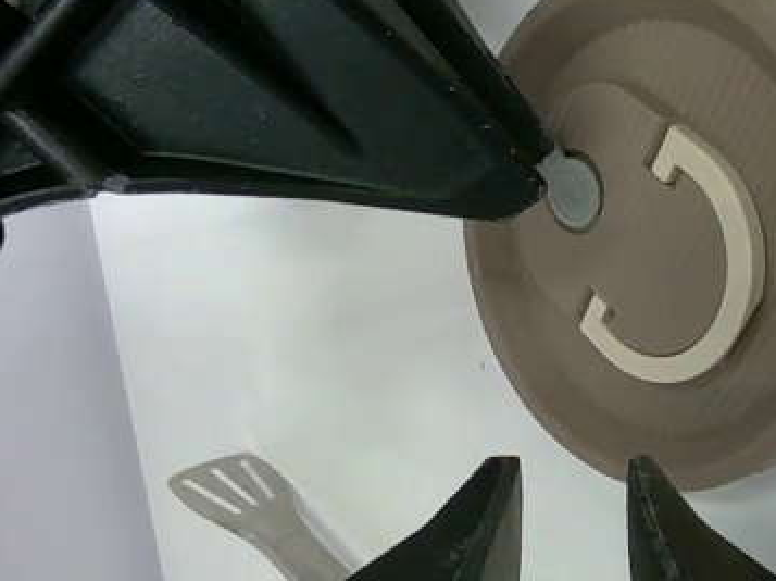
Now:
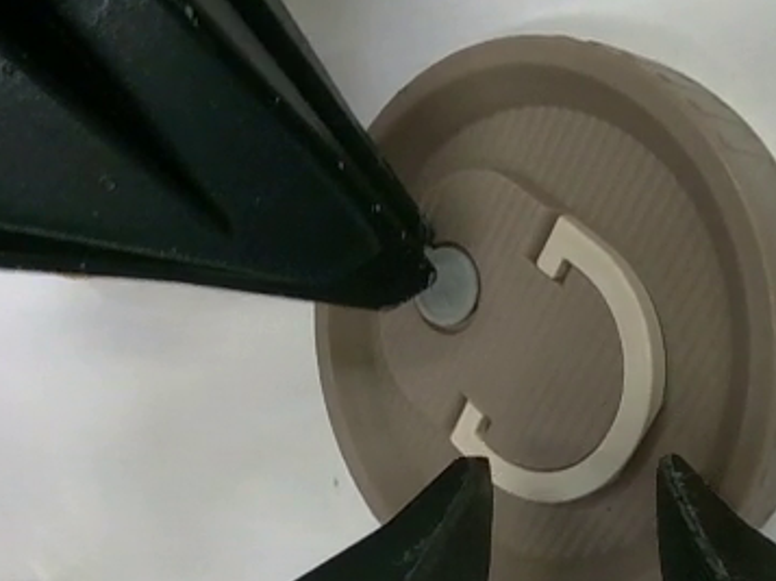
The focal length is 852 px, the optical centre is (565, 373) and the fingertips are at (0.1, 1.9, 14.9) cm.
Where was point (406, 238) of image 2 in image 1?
[517, 154]
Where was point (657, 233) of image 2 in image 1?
[759, 140]
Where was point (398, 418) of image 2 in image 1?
[537, 309]
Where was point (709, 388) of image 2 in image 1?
out of view
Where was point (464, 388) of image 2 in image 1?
[590, 282]
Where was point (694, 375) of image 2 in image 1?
out of view
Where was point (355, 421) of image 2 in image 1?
[500, 311]
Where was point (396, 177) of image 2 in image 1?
[520, 93]
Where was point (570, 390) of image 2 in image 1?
[681, 284]
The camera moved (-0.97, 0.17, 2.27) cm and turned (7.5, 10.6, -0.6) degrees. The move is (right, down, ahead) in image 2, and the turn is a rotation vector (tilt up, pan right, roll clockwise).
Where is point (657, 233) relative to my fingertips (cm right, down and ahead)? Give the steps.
Same point in image 1: (759, 140)
Lens distortion: small
Without the rotation = (759, 140) rotated by (-7.5, -10.6, 0.6) degrees = (597, 262)
Parallax in x = 597 - 657 = -60 px
Pixels from centre = 597 - 565 = 32 px
Depth = (focal length · move right - pixels from centre · move ahead) / parallax = (852 · (-0.97) - 32 · 2.27) / (-60) = (-826.44 - 72.64) / (-60) = -899.08 / (-60) = 15.0 cm
Right of the camera = (x - centre x) · depth / focal length = (657 - 565) · 15.0 / 852 = 1.6 cm
Down from the camera = (y - centre y) · depth / focal length = (233 - 373) · 15.0 / 852 = -2.5 cm
From the fingertips = (right, down, depth) - fingertips = (1.6, -2.5, 15.0) - (0.1, 1.9, 14.9) = (1.5, -4.4, 0.1) cm
Is that point where the fingertips would close? no
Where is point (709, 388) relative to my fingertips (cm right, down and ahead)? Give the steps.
Same point in image 1: out of view, so can't triangulate
Depth by eye ≈ 14.6 cm
Right of the camera = (x - centre x) · depth / focal length = (709 - 565) · 14.6 / 852 = 2.5 cm
Down from the camera = (y - centre y) · depth / focal length = (388 - 373) · 14.6 / 852 = 0.3 cm
From the fingertips = (right, down, depth) - fingertips = (2.5, 0.3, 14.6) - (0.1, 1.9, 14.9) = (2.4, -1.6, -0.3) cm
Is that point where the fingertips would close? maybe
